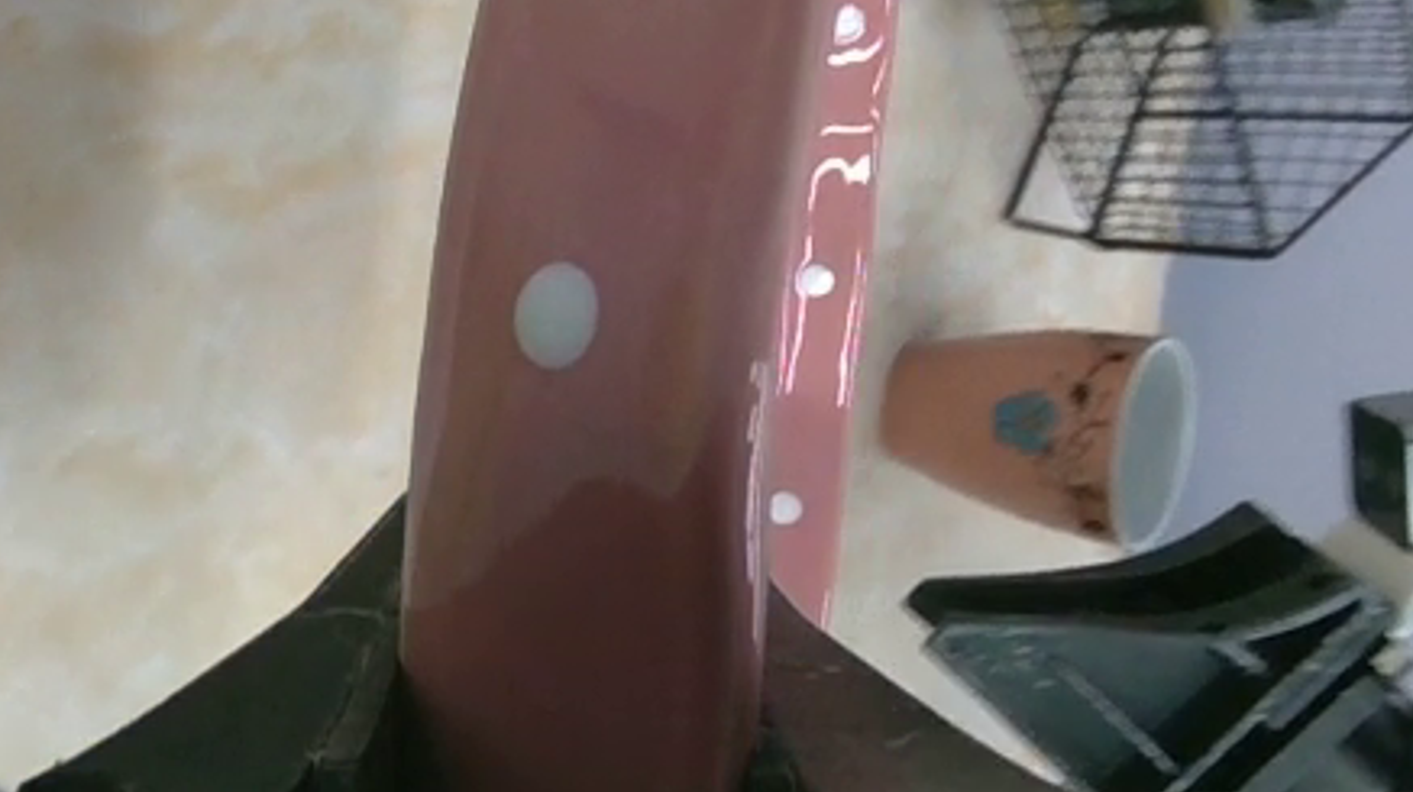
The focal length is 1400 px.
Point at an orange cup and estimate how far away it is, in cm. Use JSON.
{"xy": [1039, 418], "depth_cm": 52.6}
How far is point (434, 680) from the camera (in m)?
0.09
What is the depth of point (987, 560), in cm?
67.9
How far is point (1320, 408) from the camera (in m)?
0.81
